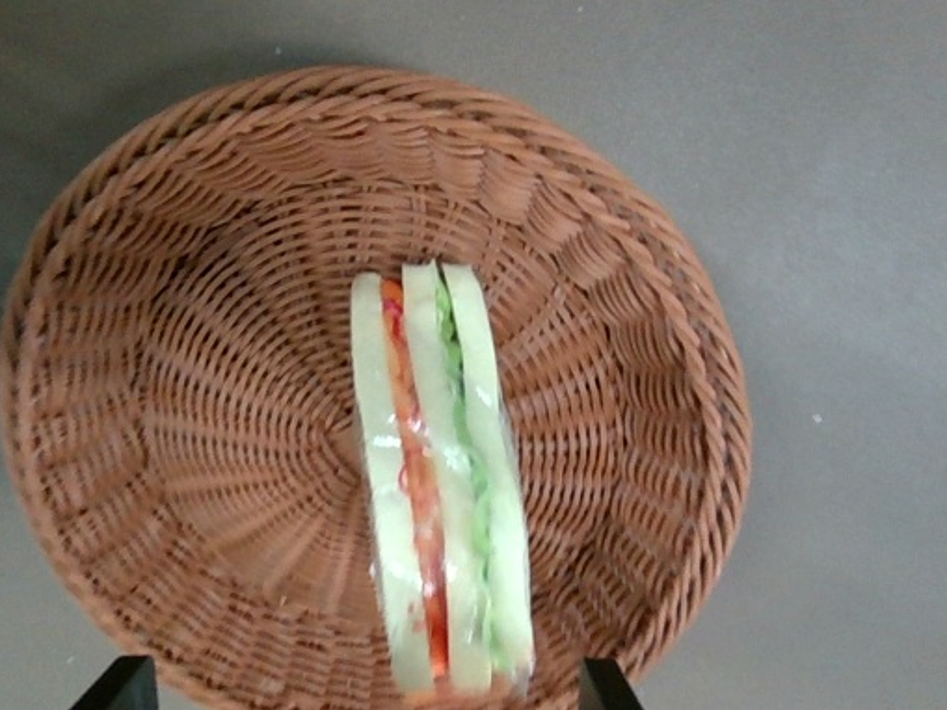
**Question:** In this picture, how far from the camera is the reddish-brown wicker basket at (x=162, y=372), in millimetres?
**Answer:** 316 mm.

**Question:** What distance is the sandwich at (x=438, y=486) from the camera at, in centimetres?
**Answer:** 23.7 cm, roughly.

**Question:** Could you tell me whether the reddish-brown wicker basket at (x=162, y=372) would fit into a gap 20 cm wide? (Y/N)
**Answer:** N.

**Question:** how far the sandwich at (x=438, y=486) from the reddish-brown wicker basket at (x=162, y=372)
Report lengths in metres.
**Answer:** I'd say 0.150 m.

